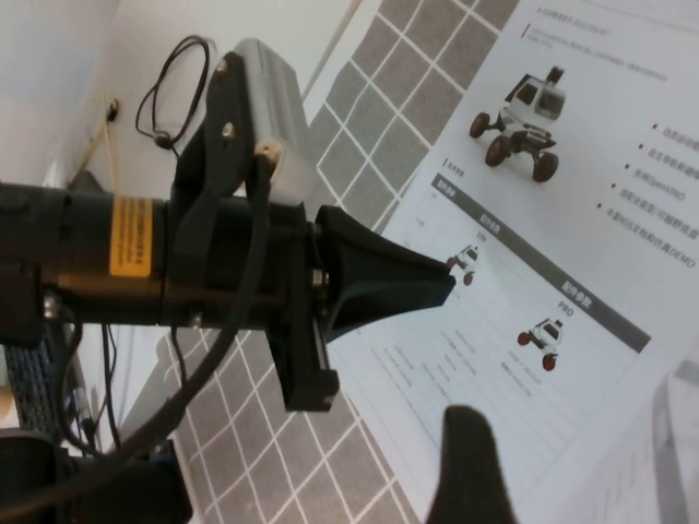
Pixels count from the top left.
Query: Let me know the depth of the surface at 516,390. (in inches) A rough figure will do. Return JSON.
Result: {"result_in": 14}
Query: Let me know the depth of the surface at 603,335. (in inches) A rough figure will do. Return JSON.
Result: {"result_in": 13}
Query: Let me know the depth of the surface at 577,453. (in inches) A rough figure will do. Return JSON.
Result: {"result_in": 12}
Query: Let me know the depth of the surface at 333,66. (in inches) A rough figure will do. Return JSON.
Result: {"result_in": 22}
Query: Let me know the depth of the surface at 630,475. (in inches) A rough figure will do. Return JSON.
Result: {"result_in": 12}
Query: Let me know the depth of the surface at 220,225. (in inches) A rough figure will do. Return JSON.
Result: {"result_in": 11}
